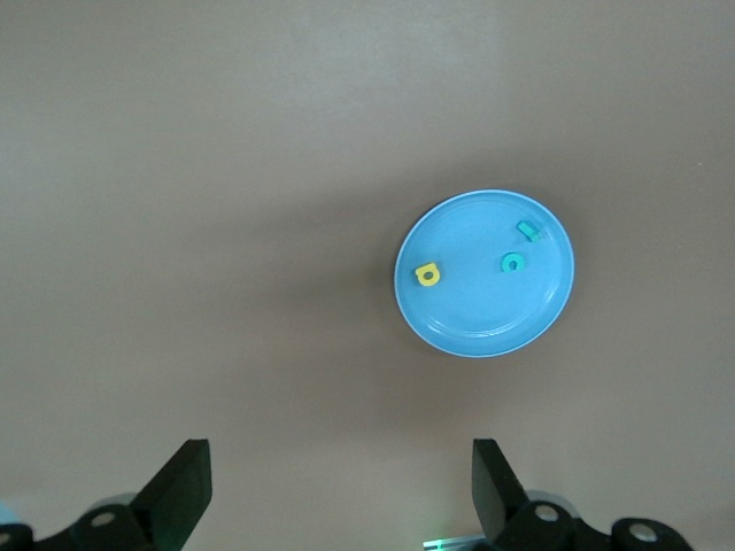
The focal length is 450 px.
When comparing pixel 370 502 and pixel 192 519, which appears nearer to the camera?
pixel 192 519

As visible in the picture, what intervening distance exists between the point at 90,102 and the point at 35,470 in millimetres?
517

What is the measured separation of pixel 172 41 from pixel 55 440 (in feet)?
1.775

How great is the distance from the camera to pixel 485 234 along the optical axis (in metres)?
0.495

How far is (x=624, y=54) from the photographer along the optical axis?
0.434m

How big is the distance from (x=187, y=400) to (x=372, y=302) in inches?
11.02

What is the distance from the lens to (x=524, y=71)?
0.441 meters

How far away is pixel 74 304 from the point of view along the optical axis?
0.534 metres

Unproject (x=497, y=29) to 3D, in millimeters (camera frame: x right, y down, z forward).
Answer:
(123, -244, 428)

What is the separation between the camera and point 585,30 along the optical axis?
42.7cm

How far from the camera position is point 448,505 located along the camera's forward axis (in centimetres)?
64.1

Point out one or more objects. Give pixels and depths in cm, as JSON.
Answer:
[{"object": "blue plate", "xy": [477, 310], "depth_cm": 52.6}]

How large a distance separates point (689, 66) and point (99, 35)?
0.582m

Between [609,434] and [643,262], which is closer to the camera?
[643,262]

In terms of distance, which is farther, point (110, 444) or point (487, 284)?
point (110, 444)

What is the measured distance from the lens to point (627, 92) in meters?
0.446

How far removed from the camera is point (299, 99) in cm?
45.1

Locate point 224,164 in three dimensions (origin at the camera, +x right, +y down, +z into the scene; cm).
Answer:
(-15.7, -12.4, 47.4)
